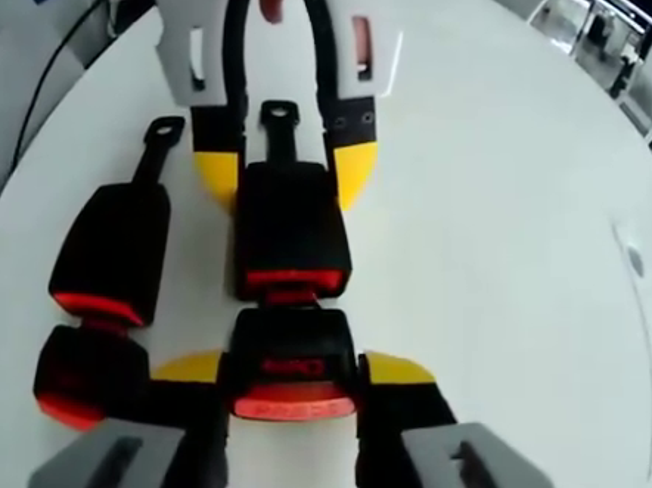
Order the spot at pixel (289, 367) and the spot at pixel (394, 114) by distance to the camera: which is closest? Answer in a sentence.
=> Between the spot at pixel (289, 367) and the spot at pixel (394, 114), the one that comes first in depth is the spot at pixel (289, 367).
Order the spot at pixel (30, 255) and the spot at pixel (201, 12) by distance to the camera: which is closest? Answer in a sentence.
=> Between the spot at pixel (30, 255) and the spot at pixel (201, 12), the one that comes first in depth is the spot at pixel (201, 12).
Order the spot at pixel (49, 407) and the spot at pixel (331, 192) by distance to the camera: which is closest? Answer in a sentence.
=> Between the spot at pixel (49, 407) and the spot at pixel (331, 192), the one that comes first in depth is the spot at pixel (49, 407).
